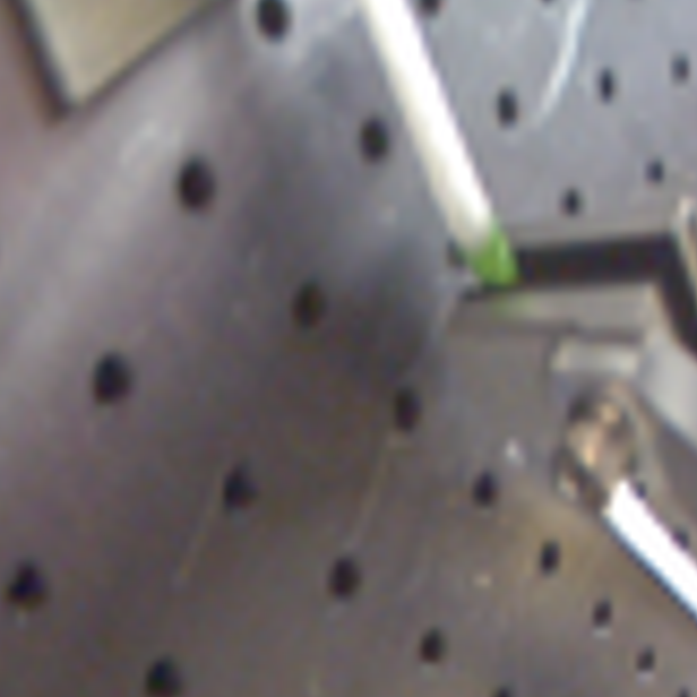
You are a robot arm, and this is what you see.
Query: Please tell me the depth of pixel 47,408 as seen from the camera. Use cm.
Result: 11.7 centimetres.
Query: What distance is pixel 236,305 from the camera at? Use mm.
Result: 135 millimetres.
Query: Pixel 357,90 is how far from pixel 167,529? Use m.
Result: 0.062 metres.
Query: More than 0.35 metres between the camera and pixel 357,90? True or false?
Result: False.
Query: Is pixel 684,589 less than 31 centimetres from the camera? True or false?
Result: True.
